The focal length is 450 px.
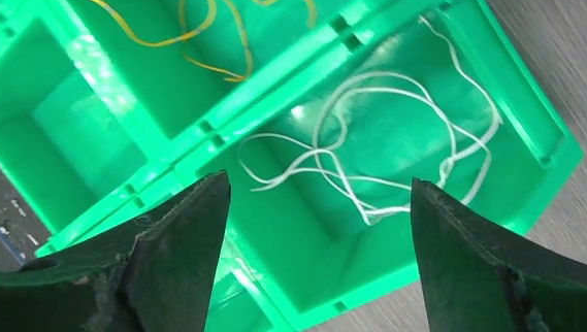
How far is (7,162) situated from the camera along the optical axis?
0.354 m

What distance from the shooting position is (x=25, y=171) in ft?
1.181

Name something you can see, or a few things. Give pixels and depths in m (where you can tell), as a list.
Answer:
- green six-compartment tray (299, 72): 0.206 m
- white cable (452, 140)

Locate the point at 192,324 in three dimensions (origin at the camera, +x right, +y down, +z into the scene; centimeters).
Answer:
(-2.5, 3.9, 11.6)

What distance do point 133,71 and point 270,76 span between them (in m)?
0.087

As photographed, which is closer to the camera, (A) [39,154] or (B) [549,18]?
(B) [549,18]

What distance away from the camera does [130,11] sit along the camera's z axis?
27.0cm

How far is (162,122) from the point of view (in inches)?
9.76

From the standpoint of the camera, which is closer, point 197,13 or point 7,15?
point 7,15

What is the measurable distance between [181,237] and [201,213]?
0.018 metres

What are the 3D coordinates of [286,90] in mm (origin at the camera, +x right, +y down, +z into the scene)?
(-3, -36, 212)

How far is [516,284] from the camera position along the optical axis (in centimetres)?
6.7

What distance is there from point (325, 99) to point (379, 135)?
1.65 inches

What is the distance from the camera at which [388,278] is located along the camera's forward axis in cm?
22.9

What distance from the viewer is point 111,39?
0.247 metres

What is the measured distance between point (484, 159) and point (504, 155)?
0.54 inches

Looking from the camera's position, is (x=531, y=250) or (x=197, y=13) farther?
(x=197, y=13)

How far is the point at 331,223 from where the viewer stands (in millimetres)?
319
